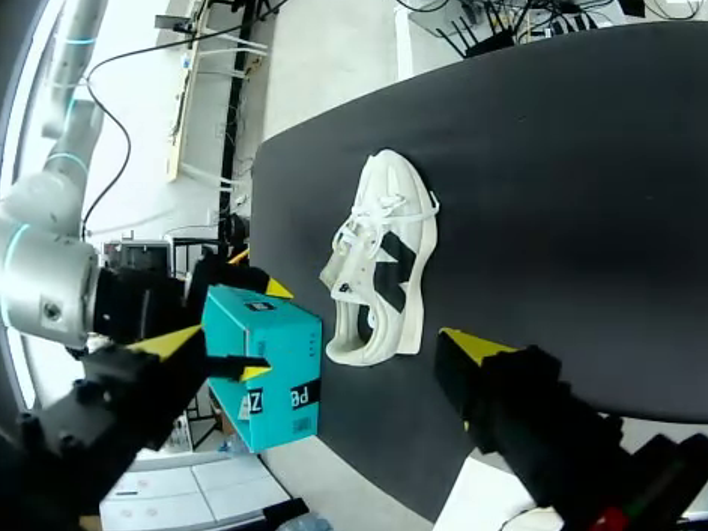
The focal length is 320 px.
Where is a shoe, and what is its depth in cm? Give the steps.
Position in the image: (378, 260)
Edge pixels: (330, 251), (424, 266)
Apparent span = sqrt((424 - 330)^2 + (266 - 251)^2) = 95 px
True span: about 12.2 cm
Distance from the camera = focal length * true span / apparent span = 320 * 12.2 / 95 = 41.1 cm
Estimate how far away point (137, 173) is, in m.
2.831
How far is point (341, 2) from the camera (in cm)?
184.0
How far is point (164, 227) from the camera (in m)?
3.024
